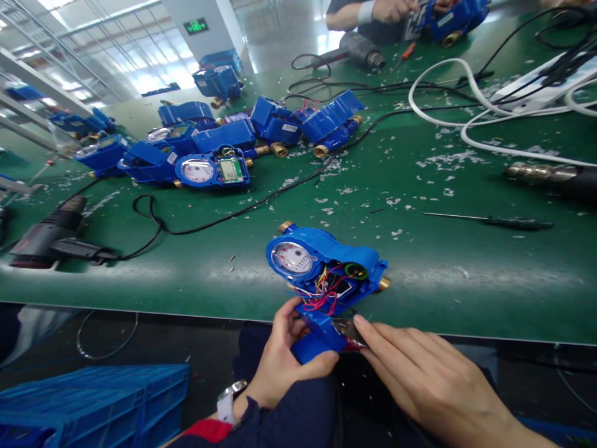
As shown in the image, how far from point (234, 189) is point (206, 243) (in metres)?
0.184

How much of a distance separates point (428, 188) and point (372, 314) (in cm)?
30.8

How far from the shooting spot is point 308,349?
0.724 ft

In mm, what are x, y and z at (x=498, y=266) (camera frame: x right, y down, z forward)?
(284, 81, 289)

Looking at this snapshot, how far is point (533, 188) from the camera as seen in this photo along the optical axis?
34.5 cm

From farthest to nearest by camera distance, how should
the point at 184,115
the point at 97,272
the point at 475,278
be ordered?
the point at 184,115 > the point at 97,272 > the point at 475,278

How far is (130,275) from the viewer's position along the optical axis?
0.377 meters

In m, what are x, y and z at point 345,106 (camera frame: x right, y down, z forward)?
(0.095, -0.324, 0.414)

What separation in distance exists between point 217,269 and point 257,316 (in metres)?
0.130

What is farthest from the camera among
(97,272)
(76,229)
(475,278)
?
(76,229)

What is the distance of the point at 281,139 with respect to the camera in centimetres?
46.7

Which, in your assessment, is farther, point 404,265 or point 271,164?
point 271,164

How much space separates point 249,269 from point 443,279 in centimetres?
30.2

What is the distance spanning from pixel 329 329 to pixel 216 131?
1.728 feet

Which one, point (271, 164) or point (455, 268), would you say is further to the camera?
point (271, 164)

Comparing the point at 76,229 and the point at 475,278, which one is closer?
the point at 475,278

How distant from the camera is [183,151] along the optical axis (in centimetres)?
46.3

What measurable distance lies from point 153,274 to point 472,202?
2.014 feet

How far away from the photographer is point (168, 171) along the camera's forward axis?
0.423 metres

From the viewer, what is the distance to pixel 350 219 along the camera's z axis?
36.4cm

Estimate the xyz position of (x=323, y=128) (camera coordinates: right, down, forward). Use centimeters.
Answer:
(5.1, -26.3, 41.1)

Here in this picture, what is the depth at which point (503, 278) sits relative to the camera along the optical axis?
0.280m

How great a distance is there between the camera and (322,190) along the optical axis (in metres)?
0.414
